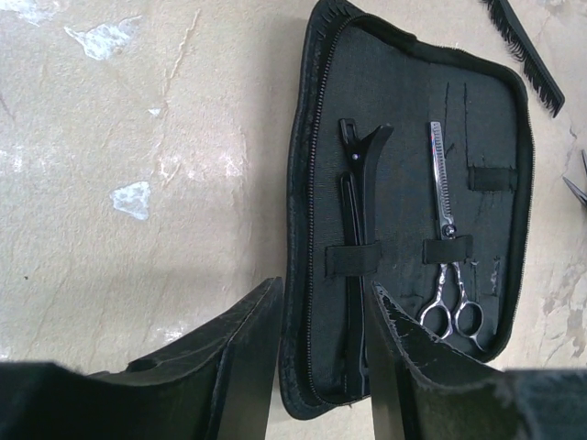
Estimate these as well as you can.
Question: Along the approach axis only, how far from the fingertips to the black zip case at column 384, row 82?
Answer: 128 millimetres.

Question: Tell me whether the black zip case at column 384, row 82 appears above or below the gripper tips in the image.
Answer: Above.

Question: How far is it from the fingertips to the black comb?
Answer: 255 millimetres.

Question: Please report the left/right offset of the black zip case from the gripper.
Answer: Right 32 millimetres.

